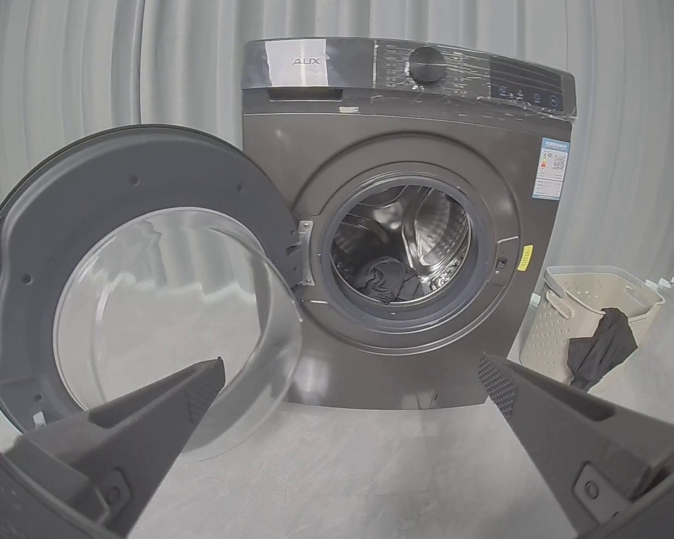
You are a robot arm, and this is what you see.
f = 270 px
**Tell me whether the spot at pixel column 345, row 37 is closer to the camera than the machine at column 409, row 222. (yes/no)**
yes

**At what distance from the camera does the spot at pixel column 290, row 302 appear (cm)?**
roughly 35.1 centimetres

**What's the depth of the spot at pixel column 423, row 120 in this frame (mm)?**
roughly 366 millimetres

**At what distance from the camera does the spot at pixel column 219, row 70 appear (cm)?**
roughly 76.4 centimetres

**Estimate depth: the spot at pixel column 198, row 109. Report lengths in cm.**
roughly 84.8 centimetres

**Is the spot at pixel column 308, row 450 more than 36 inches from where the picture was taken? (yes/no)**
no

